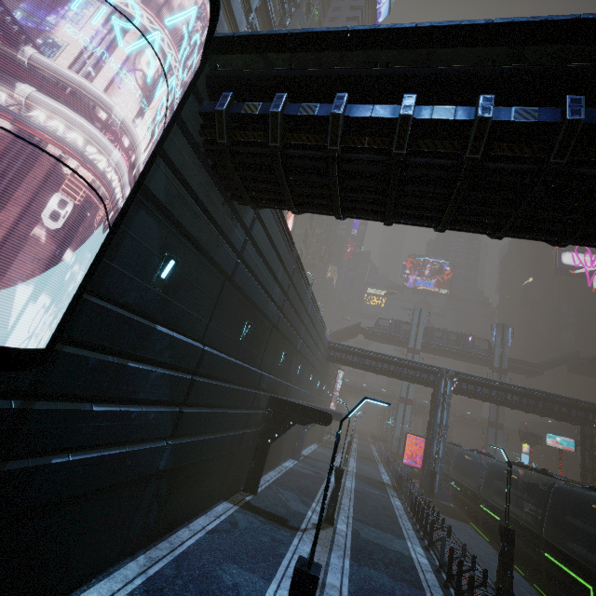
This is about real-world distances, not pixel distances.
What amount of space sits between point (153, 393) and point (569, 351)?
101092 mm

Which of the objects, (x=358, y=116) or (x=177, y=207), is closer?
(x=358, y=116)

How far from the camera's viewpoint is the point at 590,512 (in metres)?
14.6

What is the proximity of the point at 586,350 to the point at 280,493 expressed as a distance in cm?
9190

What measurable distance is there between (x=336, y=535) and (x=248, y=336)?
393 inches

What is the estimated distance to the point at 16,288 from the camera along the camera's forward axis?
4246mm

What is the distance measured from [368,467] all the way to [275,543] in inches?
1070

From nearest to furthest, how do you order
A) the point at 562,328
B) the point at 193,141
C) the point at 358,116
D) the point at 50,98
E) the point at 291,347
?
1. the point at 50,98
2. the point at 358,116
3. the point at 193,141
4. the point at 291,347
5. the point at 562,328

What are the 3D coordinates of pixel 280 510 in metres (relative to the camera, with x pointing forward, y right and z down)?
(14.41, -0.83, 10.29)

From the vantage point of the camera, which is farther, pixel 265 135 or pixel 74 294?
pixel 265 135

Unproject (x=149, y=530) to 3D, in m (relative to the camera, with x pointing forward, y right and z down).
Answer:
(8.77, -4.37, 6.83)

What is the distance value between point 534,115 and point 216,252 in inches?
306

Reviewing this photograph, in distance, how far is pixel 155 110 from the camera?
5.91 m

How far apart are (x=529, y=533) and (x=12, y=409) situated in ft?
75.5

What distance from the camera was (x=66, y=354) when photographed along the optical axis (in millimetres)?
5137

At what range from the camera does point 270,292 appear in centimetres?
1382

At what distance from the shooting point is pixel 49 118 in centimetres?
442

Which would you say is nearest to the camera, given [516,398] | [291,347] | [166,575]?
[166,575]

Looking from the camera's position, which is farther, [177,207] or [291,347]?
[291,347]

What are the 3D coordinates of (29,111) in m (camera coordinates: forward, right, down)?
(4.17, -3.76, -2.61)

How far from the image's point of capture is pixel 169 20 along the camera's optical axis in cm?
580

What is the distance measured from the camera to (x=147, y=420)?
744 cm

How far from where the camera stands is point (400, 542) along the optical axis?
14.9m
